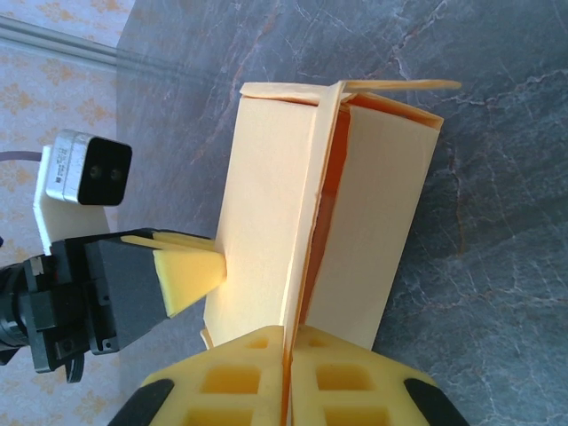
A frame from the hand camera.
Q1. Depth check: which is nearer the camera, the spot at 402,224 or the spot at 302,77?
A1. The spot at 402,224.

Q2. Depth check: which is nearer the camera, the spot at 85,180 or the spot at 411,251?
A2. The spot at 411,251.

Q3. Depth check: which is nearer the camera, the spot at 4,129 or the spot at 210,366?
A3. The spot at 210,366.

